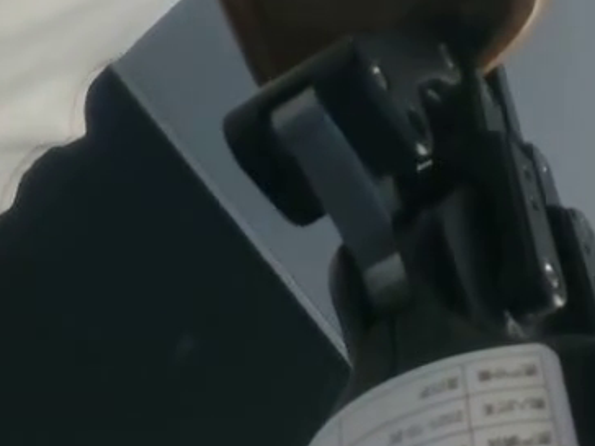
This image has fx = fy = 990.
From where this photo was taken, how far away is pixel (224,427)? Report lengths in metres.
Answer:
~1.469 m
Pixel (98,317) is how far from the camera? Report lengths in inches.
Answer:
~58.0 in
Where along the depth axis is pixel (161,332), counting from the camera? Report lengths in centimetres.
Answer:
~148.4 cm
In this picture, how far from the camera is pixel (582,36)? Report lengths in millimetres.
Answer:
~1243 mm
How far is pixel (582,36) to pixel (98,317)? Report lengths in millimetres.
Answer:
~785 mm
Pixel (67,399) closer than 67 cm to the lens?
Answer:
no
